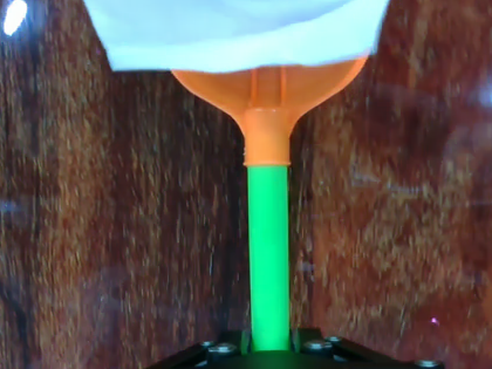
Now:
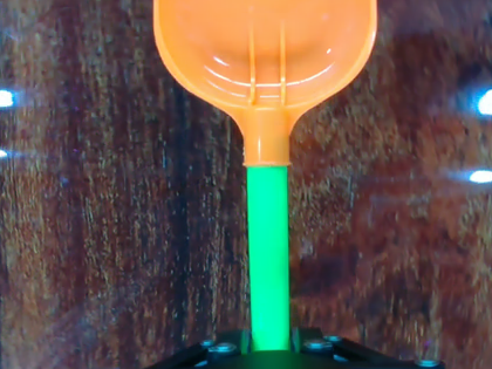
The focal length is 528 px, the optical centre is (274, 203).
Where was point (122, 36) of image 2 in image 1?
[180, 137]
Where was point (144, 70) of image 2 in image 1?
[200, 175]
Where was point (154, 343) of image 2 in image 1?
out of view
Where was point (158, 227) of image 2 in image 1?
[198, 331]
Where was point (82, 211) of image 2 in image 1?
[121, 305]
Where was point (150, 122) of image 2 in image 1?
[201, 228]
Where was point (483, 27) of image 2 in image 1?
out of view
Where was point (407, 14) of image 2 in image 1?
out of view
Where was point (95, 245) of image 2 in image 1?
[132, 339]
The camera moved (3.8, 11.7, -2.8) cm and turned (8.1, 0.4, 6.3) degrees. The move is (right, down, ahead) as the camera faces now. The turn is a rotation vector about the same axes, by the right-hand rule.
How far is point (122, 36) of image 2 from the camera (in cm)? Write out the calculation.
Match in image 1: (180, 137)
Lens distortion: small
Without the rotation = (180, 137) rotated by (-8.1, -0.4, -6.3) degrees = (174, 223)
Disparity in y = 223 − 36 = 187 px
Pixels from centre = 223 − 203 = 20 px
Depth = (focal length × move down − pixels from centre × move ahead) ÷ disparity = (528 × 11.7 − 20 × (-2.8)) ÷ 187 = (6177.6 − (-56)) ÷ 187 = 6233.6 ÷ 187 = 33.3 cm
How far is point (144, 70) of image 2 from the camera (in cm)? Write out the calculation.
Match in image 1: (200, 175)
Lens distortion: small
Without the rotation = (200, 175) rotated by (-8.1, -0.4, -6.3) degrees = (197, 258)
Disparity in y = 258 − 70 = 188 px
Pixels from centre = 258 − 203 = 55 px
Depth = (focal length × move down − pixels from centre × move ahead) ÷ disparity = (528 × 11.7 − 55 × (-2.8)) ÷ 188 = (6177.6 − (-154)) ÷ 188 = 6331.6 ÷ 188 = 33.7 cm
